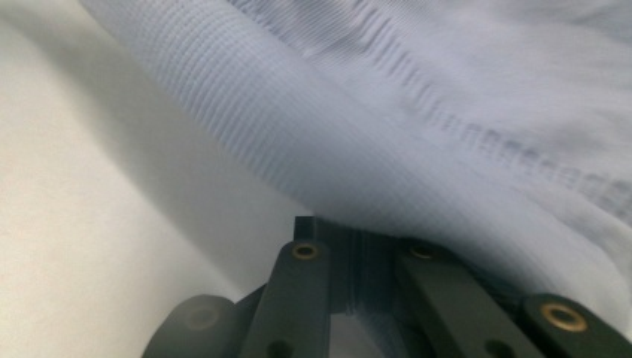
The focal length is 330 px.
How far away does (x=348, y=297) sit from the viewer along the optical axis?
0.081 meters

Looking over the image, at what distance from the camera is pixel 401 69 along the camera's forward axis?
0.533ft

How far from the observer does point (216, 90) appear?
3.77 inches

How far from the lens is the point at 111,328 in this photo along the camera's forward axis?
0.100 meters

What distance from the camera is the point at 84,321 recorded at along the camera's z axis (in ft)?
0.330

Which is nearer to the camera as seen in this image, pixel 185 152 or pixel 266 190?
pixel 266 190

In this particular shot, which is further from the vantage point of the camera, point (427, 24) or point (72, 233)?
point (427, 24)

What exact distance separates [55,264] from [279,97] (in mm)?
95

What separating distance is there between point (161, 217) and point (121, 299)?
2.9 centimetres

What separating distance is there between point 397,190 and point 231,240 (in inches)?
2.47

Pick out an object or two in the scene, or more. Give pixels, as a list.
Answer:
- cloth (409, 112)

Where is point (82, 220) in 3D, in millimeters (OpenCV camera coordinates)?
(-85, 15, 117)

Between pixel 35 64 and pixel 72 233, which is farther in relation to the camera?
pixel 35 64

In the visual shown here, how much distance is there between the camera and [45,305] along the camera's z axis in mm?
103

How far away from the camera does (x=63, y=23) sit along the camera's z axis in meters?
0.169

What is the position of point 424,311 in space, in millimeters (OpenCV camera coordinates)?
(20, 24, 59)

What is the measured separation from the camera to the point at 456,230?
3.01 inches
